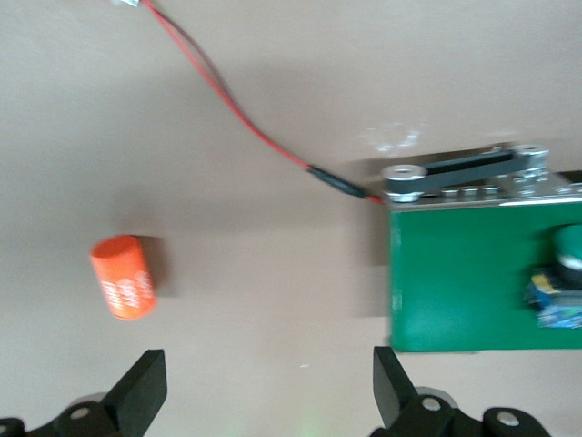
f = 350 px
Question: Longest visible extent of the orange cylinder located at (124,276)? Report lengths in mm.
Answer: 92 mm

